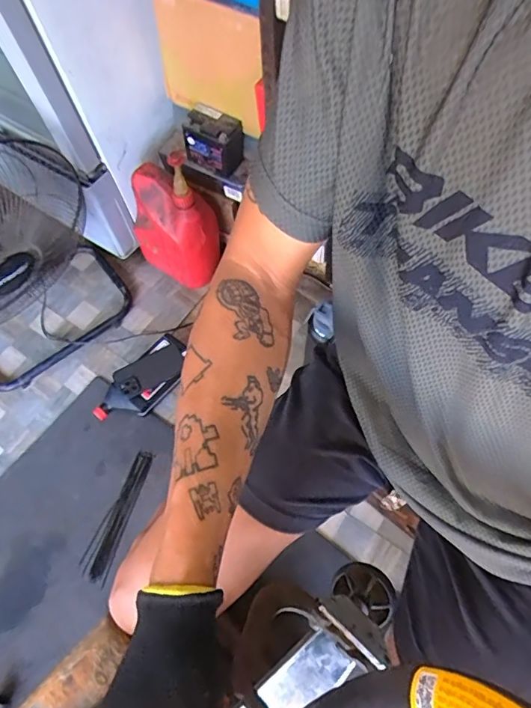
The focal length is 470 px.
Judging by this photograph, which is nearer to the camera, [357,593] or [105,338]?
[357,593]

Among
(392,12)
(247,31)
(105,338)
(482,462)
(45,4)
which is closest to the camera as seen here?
(392,12)

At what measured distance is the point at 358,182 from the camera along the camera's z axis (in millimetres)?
287

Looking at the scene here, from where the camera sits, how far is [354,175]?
0.28 metres

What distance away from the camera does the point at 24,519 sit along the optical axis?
1.03 meters

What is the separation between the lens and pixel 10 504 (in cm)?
104.3

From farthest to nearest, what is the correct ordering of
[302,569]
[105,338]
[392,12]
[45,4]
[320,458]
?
[105,338] > [302,569] > [45,4] > [320,458] > [392,12]

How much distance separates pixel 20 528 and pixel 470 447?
1.00 meters

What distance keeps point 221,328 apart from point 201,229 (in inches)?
29.99

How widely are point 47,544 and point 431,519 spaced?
86.5cm

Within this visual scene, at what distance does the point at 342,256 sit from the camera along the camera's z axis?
0.34 meters

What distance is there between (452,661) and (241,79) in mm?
981

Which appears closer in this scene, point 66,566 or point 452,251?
point 452,251

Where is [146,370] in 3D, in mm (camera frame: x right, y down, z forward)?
(-281, 38, 1104)

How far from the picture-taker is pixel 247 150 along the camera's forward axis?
1.06m

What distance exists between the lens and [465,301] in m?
0.28

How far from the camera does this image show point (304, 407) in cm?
54.6

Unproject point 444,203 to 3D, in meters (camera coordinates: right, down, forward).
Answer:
(0.099, -0.083, 0.258)

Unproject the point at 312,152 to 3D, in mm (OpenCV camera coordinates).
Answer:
(29, -126, 291)

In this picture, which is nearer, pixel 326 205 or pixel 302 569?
pixel 326 205

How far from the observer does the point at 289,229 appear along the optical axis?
0.33 meters

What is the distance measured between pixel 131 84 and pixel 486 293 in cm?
99.8

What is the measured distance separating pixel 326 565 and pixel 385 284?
75.5cm
